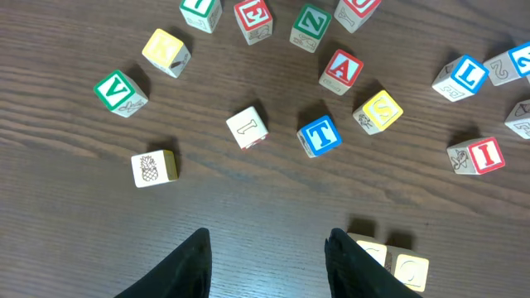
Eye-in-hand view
Question: Estimate the width of the pale block near [245, 124]: is it above 10 millimeters?
A: No B: Yes
Answer: B

Question: Taking the yellow block near [162, 48] as the fixed target, in which direction, right or left, must the pale block near [245, 124] travel within the frame?
A: left B: right
Answer: A

Question: To bring the pale block near [245, 124] to the pineapple picture cube near [153, 164], should the robot move it toward the left or the right side of the image?
A: left B: right
Answer: A

Question: Does the pale block near [245, 124] need to move down or up in the image so that it reaches the yellow block near [162, 48]?
A: down B: up
Answer: B

Question: Relative to the photo, should the pineapple picture cube near [153, 164] be pushed down or up so it arrives at the yellow block near [162, 48]?
A: up B: down
Answer: A

